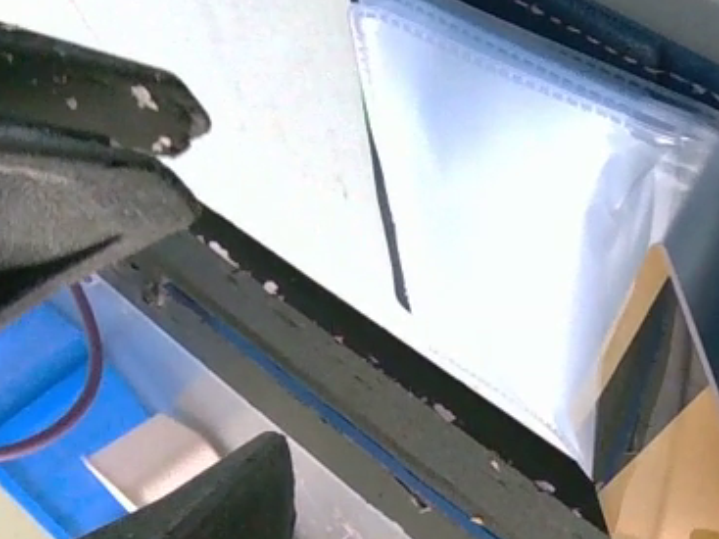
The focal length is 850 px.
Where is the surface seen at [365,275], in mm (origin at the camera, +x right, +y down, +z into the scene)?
(2, 2, 221)

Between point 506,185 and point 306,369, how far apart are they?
0.185 metres

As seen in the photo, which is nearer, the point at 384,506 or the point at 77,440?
the point at 384,506

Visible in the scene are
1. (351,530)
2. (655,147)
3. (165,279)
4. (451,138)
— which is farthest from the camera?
(351,530)

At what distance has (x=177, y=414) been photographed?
0.577 metres

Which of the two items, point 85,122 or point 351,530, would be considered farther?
point 351,530

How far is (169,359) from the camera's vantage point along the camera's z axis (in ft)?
1.576

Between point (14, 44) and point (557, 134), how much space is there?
0.290 ft

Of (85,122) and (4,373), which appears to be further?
(4,373)

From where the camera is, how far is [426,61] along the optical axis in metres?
0.126

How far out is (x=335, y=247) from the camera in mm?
225

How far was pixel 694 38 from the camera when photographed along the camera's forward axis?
102 millimetres

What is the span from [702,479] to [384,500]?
24.8 cm

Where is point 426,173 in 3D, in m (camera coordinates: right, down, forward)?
(0.012, -0.016, 0.147)

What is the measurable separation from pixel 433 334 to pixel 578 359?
0.060m

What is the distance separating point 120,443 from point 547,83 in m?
0.523

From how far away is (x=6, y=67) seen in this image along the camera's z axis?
0.484ft

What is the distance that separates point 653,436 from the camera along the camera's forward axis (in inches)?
4.02

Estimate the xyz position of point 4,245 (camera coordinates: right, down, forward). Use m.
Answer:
(-0.055, -0.003, 0.143)

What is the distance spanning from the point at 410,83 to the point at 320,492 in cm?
31.2

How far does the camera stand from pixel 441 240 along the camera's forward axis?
16.0 cm

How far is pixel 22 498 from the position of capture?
65.1 cm

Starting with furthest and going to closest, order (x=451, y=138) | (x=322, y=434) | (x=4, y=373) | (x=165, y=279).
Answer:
(x=4, y=373) → (x=165, y=279) → (x=322, y=434) → (x=451, y=138)
